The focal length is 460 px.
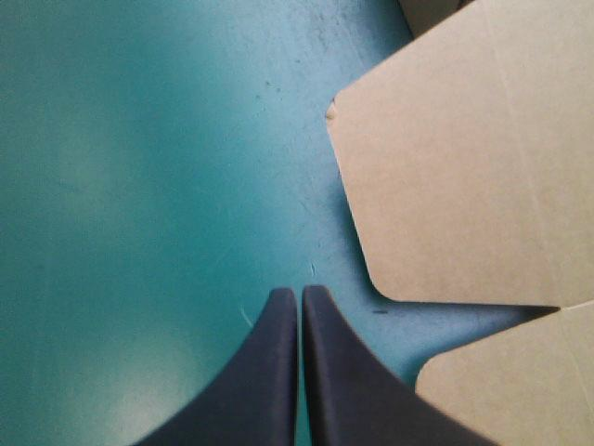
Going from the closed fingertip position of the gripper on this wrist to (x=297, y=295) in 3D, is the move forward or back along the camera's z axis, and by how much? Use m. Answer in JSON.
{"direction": "forward", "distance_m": 0.157}

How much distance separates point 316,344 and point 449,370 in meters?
0.204

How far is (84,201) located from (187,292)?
3.96 inches

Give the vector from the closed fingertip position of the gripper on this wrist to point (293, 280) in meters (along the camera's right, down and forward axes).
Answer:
(-0.001, 0.020, 0.174)

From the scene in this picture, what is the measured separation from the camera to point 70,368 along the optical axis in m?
0.289

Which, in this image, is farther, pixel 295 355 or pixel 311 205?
pixel 311 205

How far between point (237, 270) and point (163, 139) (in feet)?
0.368

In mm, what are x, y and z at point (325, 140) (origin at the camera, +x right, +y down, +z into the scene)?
(23, -42, 323)

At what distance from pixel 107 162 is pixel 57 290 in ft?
0.307

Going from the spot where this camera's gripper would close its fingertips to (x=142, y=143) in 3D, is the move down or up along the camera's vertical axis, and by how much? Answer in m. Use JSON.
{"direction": "up", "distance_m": 0.073}

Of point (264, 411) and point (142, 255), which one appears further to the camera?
point (142, 255)

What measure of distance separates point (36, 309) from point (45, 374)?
0.042 meters

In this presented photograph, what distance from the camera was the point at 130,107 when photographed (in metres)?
0.345

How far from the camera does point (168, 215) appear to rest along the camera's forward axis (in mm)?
315

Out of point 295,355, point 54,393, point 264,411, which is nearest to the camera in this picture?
point 264,411

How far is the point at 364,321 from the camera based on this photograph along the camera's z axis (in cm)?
28.3

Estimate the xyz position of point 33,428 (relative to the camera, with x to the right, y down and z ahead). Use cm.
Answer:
(-15.7, 13.9, 28.0)

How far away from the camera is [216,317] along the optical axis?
29.1 cm

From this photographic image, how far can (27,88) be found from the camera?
1.175ft

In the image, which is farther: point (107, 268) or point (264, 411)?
point (107, 268)

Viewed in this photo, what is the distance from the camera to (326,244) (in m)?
0.300

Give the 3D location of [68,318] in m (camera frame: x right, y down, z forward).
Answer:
(-0.145, 0.076, 0.299)

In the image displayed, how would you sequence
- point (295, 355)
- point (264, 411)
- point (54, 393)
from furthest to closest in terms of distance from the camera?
point (54, 393) > point (295, 355) > point (264, 411)

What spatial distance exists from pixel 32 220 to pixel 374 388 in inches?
12.54

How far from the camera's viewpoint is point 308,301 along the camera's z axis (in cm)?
10.6

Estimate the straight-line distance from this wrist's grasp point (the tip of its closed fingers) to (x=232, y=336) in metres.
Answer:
0.179

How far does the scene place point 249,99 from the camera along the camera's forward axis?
33.8 centimetres
